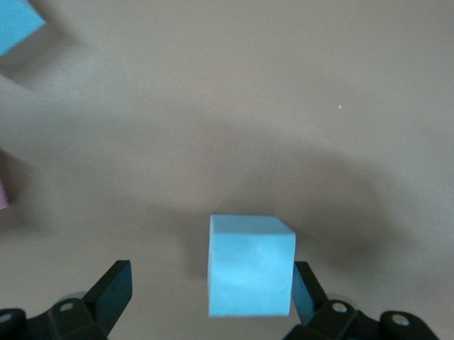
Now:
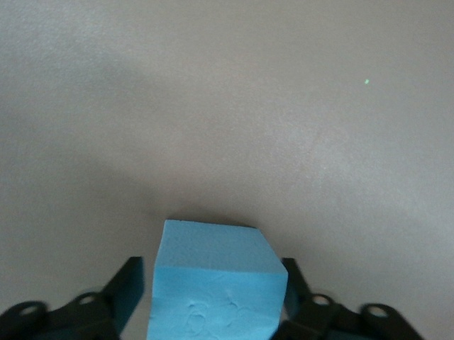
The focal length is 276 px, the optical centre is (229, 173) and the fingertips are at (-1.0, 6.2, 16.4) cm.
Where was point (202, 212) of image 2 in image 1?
[235, 208]
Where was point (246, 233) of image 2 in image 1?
[267, 218]
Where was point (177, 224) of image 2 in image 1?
[219, 218]
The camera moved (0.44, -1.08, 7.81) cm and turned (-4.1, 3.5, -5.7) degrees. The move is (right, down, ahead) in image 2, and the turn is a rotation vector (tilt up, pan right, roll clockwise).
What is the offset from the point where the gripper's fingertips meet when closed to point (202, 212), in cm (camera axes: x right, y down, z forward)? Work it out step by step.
Match in image 1: (235, 208)
Lens distortion: small
With the camera's turn undone = (235, 208) rotated by (4.1, -3.5, 5.7) degrees = (216, 188)
Parallax in y = 188 - 212 = -24 px
Pixels from centre = 188 - 173 = 15 px
Depth = (focal length * move down - pixels from centre * move ahead) / parallax = (276 * (-1.08) - 15 * 7.81) / (-24) = (-298.08 - 117.15) / (-24) = -415.23 / (-24) = 17.3 cm
Right of the camera = (x - centre x) * depth / focal length = (202 - 229) * 17.3 / 276 = -1.7 cm
Down from the camera = (y - centre y) * depth / focal length = (212 - 173) * 17.3 / 276 = 2.4 cm
Offset = (right, down, depth) - fingertips = (-1.7, 2.4, 17.3) - (-1.0, 6.2, 16.4) = (-0.7, -3.8, 0.9) cm
If I closed now, would that point be between the fingertips? no
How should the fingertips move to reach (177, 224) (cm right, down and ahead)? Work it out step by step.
Match in image 1: (219, 218)
Lens distortion: small
With the camera's turn undone = (219, 218) rotated by (4.1, -3.5, 5.7) degrees = (199, 196)
Parallax in y = 196 - 224 = -28 px
Pixels from centre = 196 - 173 = 23 px
Depth = (focal length * move down - pixels from centre * move ahead) / parallax = (276 * (-1.08) - 23 * 7.81) / (-28) = (-298.08 - 179.63) / (-28) = -477.71 / (-28) = 17.1 cm
Right of the camera = (x - centre x) * depth / focal length = (177 - 229) * 17.1 / 276 = -3.2 cm
Down from the camera = (y - centre y) * depth / focal length = (224 - 173) * 17.1 / 276 = 3.2 cm
Offset = (right, down, depth) - fingertips = (-3.2, 3.2, 17.1) - (-1.0, 6.2, 16.4) = (-2.2, -3.0, 0.7) cm
If I closed now, would that point be between the fingertips? no
